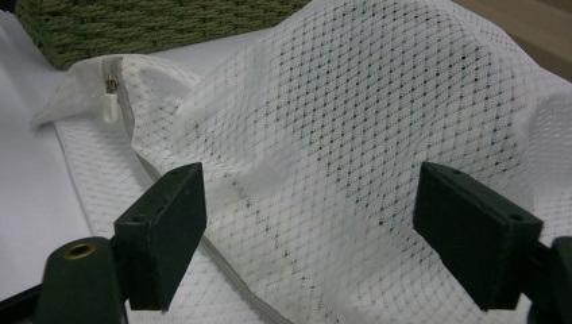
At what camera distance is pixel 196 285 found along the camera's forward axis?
154mm

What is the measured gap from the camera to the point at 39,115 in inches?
7.75

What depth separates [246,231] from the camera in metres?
0.169

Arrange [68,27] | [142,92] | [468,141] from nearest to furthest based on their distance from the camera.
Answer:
[468,141] < [142,92] < [68,27]

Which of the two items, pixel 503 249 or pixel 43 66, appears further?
pixel 43 66

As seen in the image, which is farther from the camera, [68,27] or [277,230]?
[68,27]

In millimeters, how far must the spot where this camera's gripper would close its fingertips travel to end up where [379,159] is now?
71

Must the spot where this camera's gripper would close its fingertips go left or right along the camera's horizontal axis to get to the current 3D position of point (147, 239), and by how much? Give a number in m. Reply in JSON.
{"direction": "left", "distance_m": 0.039}

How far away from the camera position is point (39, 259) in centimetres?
14.7

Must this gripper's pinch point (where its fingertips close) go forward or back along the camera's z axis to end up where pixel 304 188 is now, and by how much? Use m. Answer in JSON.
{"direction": "forward", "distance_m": 0.062}

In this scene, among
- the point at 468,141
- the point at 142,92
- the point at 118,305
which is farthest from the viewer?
the point at 142,92

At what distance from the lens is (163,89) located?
18.5 cm

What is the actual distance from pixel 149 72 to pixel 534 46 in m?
1.409

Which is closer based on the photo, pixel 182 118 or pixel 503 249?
pixel 503 249

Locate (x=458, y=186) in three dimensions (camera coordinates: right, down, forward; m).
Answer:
(0.047, 0.007, 0.079)

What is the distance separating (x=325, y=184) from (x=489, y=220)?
4.21 inches

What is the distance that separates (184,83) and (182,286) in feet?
0.401

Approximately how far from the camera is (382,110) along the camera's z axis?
16.9 cm

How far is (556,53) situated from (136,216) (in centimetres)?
146.5

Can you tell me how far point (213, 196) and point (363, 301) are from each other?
0.102 metres

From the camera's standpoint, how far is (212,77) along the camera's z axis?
7.17 inches

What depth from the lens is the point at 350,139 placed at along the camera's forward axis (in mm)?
172

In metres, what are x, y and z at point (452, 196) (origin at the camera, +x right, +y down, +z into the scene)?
(0.046, 0.010, 0.080)

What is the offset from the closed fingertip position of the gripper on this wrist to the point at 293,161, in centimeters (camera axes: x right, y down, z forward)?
(-0.4, -0.7, 6.1)

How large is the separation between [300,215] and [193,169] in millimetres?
95

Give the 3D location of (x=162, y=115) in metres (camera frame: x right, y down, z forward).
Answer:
(-0.077, -0.029, 0.182)

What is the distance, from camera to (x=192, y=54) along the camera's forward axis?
297mm
